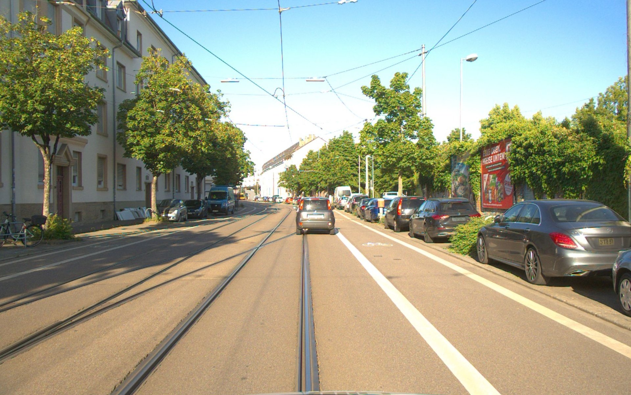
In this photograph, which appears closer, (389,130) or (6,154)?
(6,154)

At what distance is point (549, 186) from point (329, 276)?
32.2 feet

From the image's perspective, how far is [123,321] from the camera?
22.0 ft

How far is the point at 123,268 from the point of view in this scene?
38.9 ft

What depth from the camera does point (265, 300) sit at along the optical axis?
8.07 metres

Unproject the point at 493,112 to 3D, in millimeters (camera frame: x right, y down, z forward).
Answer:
(26012, -11694, 79947)

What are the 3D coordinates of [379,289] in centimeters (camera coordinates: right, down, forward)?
(98, 151, 891)

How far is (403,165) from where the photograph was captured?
27902 mm

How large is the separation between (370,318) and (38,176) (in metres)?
21.1

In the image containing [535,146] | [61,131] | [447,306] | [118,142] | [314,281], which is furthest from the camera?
[118,142]

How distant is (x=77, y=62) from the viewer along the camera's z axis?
18666mm

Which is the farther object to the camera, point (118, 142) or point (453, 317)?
point (118, 142)

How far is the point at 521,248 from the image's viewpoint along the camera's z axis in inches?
398

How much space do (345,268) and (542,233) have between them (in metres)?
4.15

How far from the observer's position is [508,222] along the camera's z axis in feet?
36.3

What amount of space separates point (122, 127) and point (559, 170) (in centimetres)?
2398

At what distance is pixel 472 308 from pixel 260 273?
15.5 feet

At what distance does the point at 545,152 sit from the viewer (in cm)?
1719

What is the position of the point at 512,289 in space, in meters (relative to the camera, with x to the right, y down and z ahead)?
(3.23, 1.53, 8.94)

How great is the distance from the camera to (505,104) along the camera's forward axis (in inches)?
3110

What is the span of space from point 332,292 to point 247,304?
1543mm

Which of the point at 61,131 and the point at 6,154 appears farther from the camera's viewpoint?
the point at 6,154

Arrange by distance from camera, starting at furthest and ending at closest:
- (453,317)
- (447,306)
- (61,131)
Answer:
(61,131) → (447,306) → (453,317)
